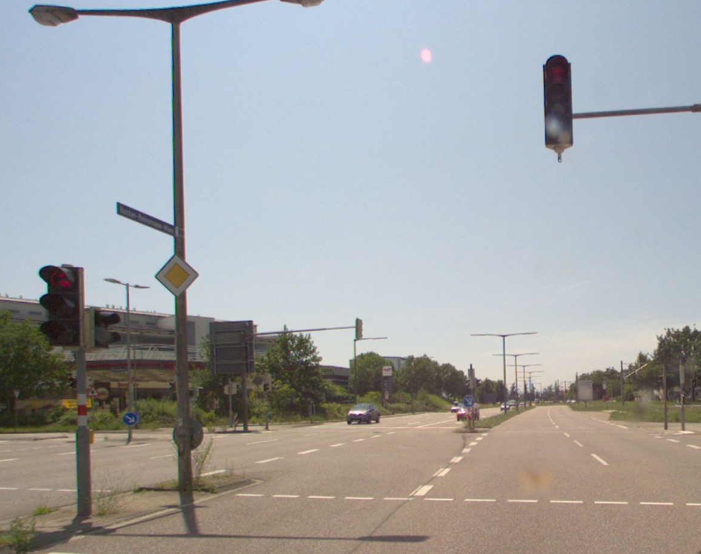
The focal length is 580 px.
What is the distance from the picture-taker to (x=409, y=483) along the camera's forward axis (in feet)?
35.7

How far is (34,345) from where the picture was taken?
54.4 m

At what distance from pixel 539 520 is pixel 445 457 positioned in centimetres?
976

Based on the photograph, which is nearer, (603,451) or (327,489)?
(327,489)

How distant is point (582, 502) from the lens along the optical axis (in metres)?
7.68

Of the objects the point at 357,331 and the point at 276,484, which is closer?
the point at 276,484

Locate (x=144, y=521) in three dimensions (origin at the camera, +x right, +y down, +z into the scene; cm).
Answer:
(-275, 331, 865)

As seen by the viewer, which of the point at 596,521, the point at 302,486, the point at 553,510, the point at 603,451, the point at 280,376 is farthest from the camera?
the point at 280,376

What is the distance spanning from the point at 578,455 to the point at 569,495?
24.0 feet

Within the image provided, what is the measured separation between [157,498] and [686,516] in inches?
340

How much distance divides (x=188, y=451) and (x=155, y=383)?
2375 inches

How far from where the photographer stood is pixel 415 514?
303 inches

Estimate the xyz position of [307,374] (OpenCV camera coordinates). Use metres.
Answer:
(-4.26, 10.21, 65.09)

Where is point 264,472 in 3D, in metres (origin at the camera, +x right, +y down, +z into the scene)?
(-1.94, 4.44, 14.05)

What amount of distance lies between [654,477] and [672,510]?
11.9 ft

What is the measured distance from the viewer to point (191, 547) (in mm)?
6833

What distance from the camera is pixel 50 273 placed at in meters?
9.79

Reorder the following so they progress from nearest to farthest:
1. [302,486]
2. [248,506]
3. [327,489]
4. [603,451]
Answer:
[248,506], [327,489], [302,486], [603,451]

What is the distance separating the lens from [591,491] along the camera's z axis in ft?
28.7

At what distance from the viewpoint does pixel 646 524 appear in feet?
19.8

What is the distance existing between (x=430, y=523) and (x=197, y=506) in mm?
4242

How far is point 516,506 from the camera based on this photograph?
7.83m

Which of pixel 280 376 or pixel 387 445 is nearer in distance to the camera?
pixel 387 445
